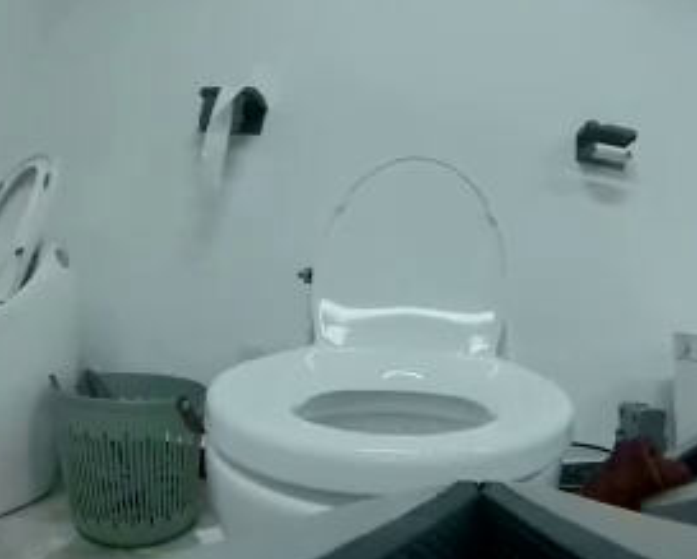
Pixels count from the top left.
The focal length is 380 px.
<question>What's the camera's distance to point (547,131) in cm?</question>
<answer>103.4</answer>
<question>Which one is deeper in the image, point (570,238) or point (333,128)?</question>
<answer>point (333,128)</answer>
<question>At what distance from the camera does point (511,251) appear in cm?</question>
<answer>101.5</answer>
<question>How far from the camera would you say point (289,223) is in cm?</question>
<answer>112.9</answer>
<question>is point (465,350) more distant from the lens than point (555,128)
Write 1 for yes and 0 for no.</question>
<answer>0</answer>
<question>Say how far point (333,128) is from point (465,350). In cm, please.</question>
<answer>80.5</answer>
